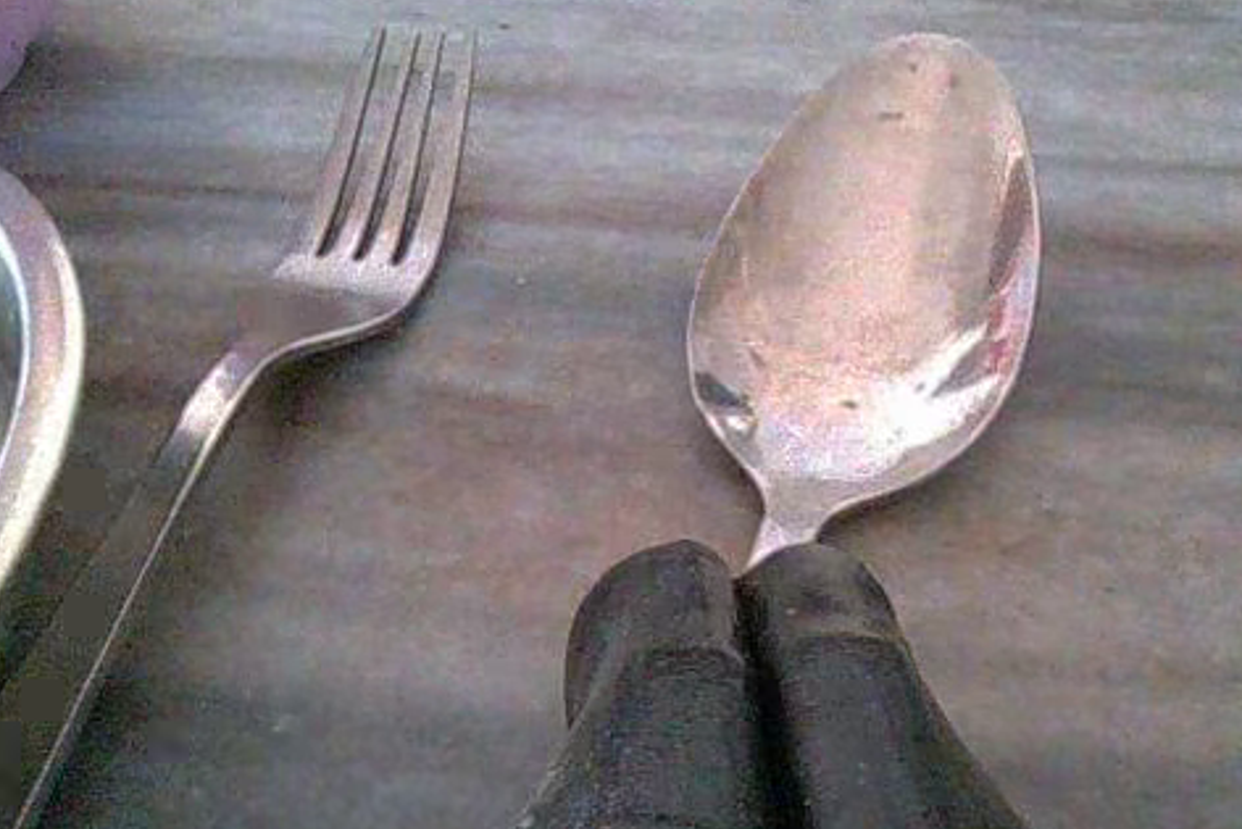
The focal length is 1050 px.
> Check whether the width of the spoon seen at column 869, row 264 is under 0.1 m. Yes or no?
Yes.
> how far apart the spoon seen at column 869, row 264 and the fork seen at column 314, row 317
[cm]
7.0 cm.
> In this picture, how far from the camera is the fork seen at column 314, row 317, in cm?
13.2 cm.
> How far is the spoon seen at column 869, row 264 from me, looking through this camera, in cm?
13.1 cm.
